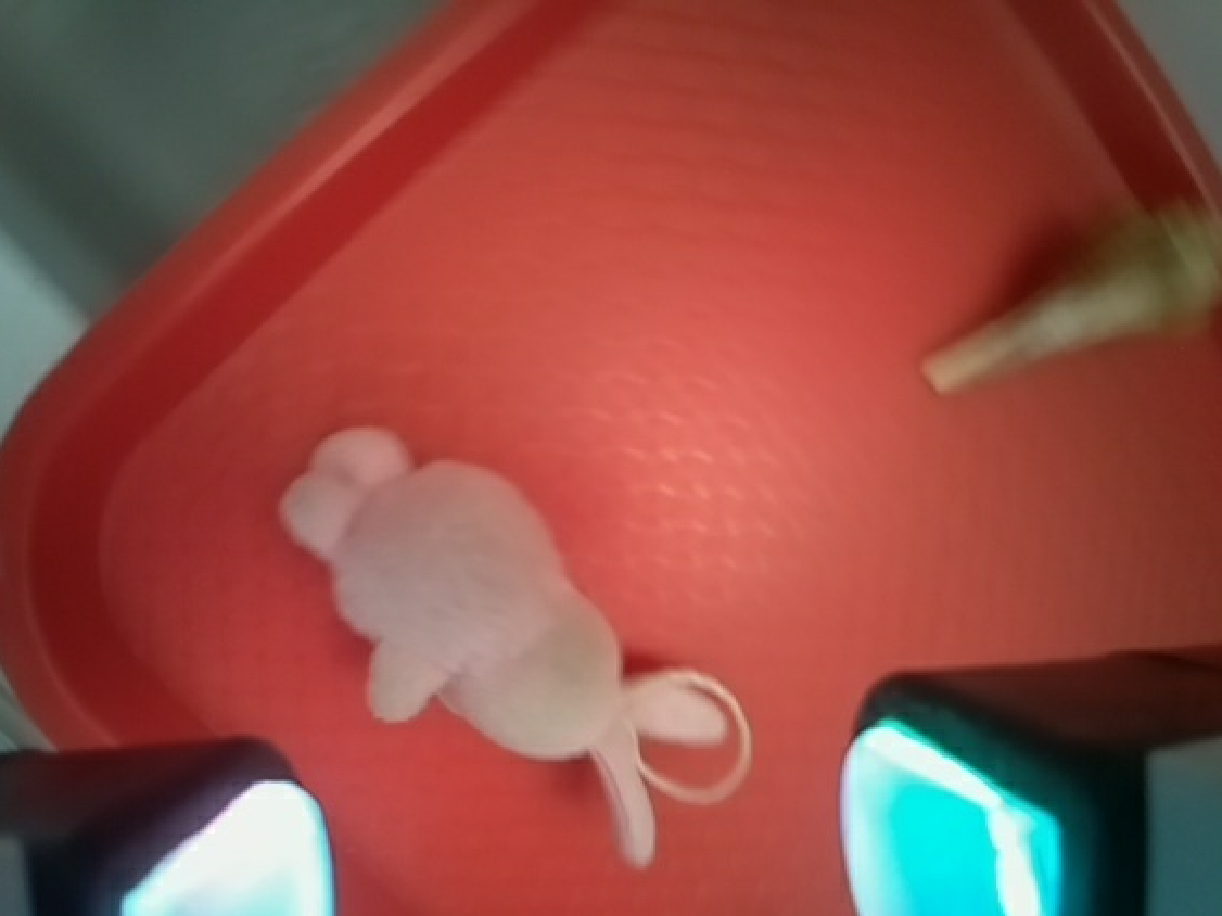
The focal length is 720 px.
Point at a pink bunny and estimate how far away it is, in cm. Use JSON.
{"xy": [446, 563], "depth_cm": 12.8}
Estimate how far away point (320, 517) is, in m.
0.132
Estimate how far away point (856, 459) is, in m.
0.174
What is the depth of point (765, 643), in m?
0.176
